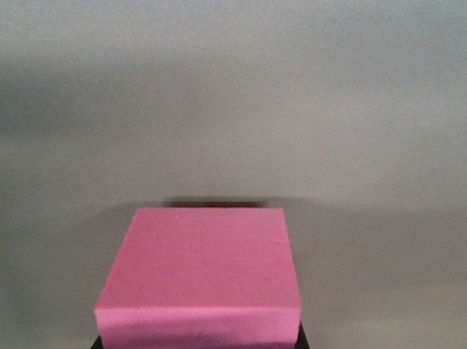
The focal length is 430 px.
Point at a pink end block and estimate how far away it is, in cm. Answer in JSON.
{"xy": [199, 304], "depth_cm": 12.5}
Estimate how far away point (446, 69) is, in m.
0.167
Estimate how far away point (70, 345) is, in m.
0.223
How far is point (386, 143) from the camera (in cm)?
17.9
